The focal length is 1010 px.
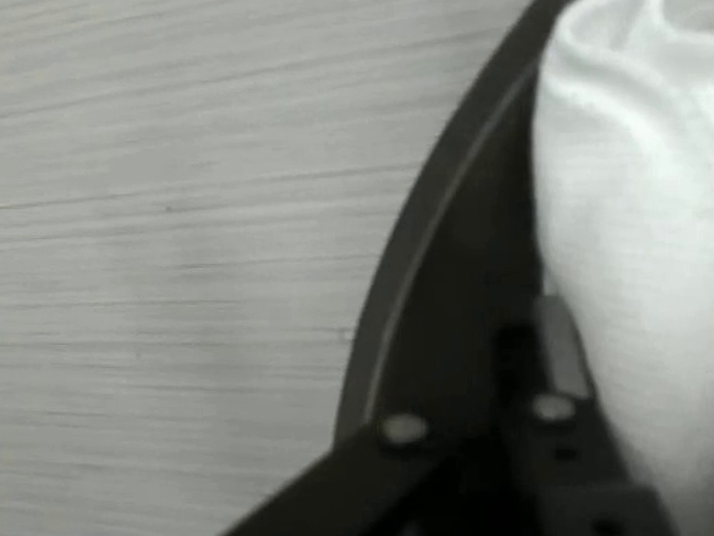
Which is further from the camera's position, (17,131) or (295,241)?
(17,131)

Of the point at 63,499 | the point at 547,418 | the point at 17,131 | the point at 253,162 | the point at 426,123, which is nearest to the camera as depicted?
the point at 547,418

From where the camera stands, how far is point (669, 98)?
0.430ft

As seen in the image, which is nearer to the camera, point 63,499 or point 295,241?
point 295,241

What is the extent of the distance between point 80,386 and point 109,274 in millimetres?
39

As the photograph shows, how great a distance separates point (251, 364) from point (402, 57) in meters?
0.089

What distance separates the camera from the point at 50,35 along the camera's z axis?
0.814 ft

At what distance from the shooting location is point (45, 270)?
0.276 m

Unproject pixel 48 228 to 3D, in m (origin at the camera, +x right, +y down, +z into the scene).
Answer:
(-0.080, -0.010, 0.270)

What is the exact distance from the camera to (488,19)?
19.1 cm

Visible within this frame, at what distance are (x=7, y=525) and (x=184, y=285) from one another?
4.73 inches

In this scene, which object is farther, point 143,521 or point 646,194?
point 143,521

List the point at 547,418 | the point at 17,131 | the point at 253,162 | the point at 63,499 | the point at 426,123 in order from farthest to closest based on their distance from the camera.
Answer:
the point at 63,499
the point at 17,131
the point at 253,162
the point at 426,123
the point at 547,418

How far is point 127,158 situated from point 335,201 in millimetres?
59

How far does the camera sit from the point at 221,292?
0.247 meters

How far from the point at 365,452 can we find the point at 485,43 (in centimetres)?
10.2

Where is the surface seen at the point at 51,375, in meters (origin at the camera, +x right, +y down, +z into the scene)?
(-0.085, 0.030, 0.289)

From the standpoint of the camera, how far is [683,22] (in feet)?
0.448

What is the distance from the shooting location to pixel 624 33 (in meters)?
0.134

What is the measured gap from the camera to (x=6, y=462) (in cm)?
31.1

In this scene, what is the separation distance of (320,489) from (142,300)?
6.33 inches

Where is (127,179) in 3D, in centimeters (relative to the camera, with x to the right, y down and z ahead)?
(-5.6, -2.2, 25.0)

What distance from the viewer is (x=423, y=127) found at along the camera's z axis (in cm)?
20.4
